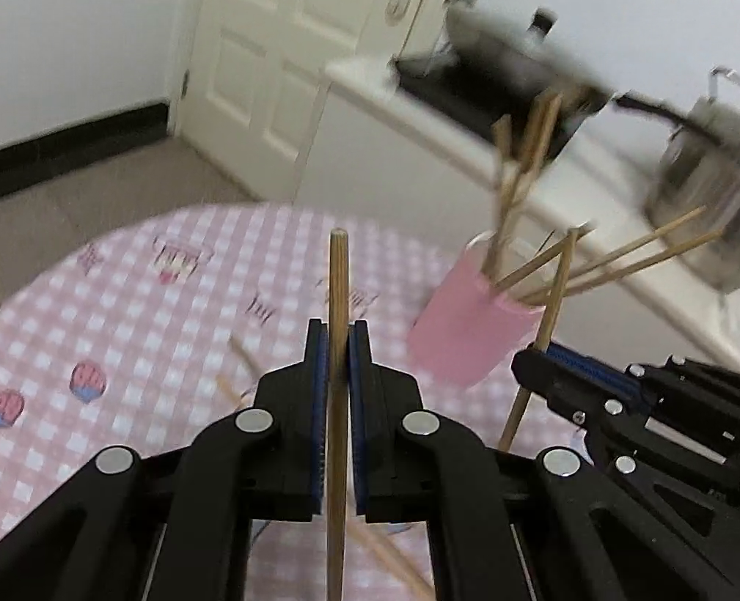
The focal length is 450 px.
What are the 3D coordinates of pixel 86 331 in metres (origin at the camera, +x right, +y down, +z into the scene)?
(-0.208, 0.031, 0.290)

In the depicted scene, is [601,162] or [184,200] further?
[184,200]

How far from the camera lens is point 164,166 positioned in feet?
4.960

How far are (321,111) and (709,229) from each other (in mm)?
628

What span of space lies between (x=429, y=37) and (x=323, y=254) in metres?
0.790

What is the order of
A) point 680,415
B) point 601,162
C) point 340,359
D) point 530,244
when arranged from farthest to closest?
point 601,162, point 530,244, point 680,415, point 340,359

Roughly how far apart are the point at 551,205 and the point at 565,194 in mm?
62

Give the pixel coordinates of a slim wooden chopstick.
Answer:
(336, 298)

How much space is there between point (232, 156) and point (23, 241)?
2.678 ft

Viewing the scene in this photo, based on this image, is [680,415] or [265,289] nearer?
[680,415]

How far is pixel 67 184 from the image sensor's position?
1272 millimetres

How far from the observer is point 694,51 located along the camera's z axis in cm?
64.5

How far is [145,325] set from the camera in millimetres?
316

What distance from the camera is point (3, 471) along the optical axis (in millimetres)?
201

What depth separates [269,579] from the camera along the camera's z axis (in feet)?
0.765

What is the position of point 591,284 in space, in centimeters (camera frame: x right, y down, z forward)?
(15.9, -0.6, 30.0)

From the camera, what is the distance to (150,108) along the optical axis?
153.4 centimetres

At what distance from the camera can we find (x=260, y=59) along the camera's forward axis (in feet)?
4.134
